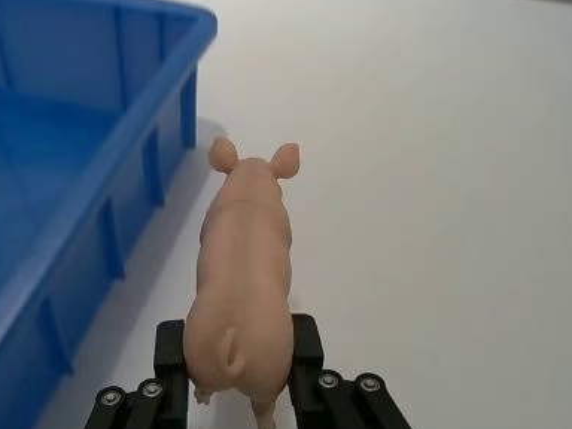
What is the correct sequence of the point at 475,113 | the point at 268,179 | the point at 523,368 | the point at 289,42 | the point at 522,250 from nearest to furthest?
the point at 268,179
the point at 523,368
the point at 522,250
the point at 475,113
the point at 289,42

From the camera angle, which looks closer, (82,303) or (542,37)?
(82,303)

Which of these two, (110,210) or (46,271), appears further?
(110,210)

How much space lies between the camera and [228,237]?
168 mm

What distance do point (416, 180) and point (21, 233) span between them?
199 mm

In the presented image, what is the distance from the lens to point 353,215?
293mm

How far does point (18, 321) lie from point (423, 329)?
163 millimetres

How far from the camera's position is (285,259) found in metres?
0.172

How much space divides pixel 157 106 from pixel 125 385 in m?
0.106

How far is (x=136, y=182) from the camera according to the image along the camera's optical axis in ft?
0.788

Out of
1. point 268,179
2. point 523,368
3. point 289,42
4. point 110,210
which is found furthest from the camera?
point 289,42

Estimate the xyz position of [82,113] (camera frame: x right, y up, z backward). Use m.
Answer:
(-0.115, 0.057, -0.319)

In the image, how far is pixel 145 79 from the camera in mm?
303

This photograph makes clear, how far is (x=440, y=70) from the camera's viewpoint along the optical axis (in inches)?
15.54

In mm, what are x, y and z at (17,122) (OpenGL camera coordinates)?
(-148, 51, -307)

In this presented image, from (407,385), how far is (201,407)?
0.078 metres

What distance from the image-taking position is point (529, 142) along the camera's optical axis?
13.72 inches

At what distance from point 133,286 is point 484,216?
0.174m

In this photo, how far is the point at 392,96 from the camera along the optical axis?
36.9cm

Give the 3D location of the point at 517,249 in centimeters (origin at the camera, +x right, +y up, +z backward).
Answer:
(10.8, -1.6, -28.9)

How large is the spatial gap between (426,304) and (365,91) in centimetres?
15.9

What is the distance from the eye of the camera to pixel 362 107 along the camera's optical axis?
0.357 meters

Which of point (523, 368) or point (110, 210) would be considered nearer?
point (110, 210)
